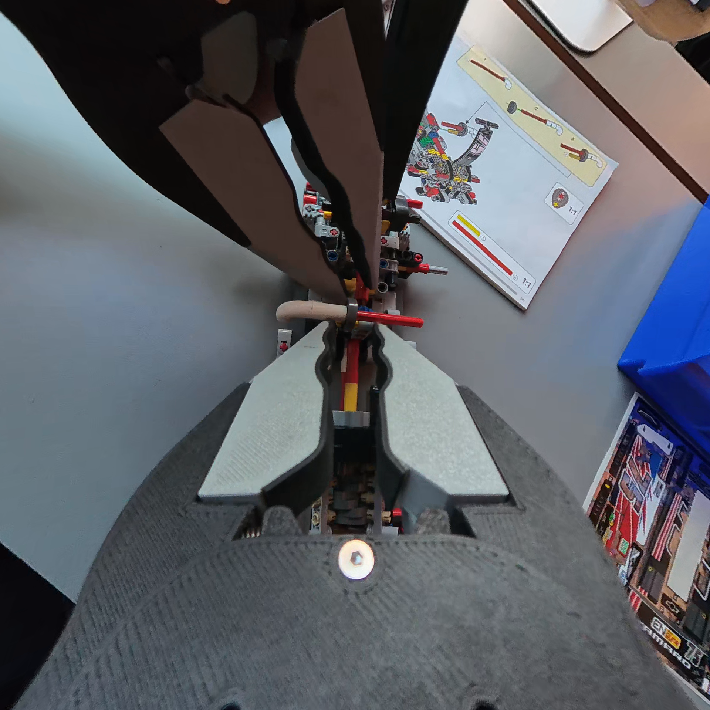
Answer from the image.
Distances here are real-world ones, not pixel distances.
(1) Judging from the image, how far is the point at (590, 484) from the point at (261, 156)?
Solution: about 29.2 centimetres
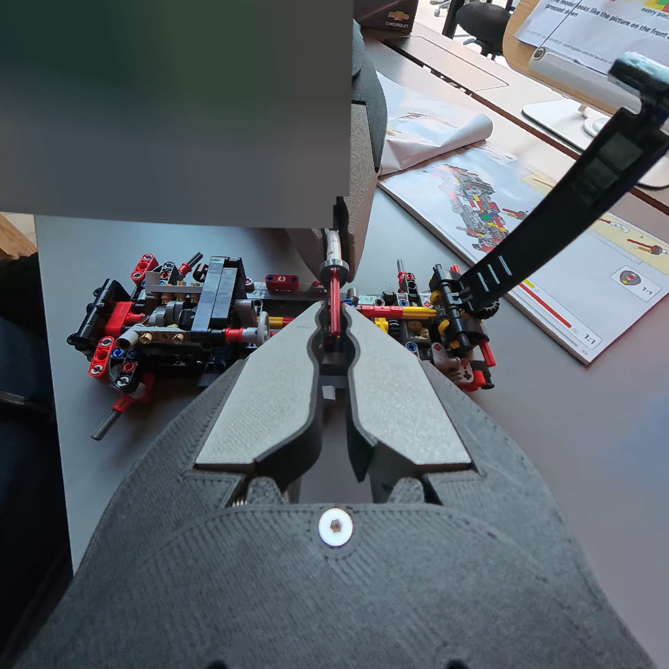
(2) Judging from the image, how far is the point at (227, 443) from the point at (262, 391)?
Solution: about 1.8 centimetres
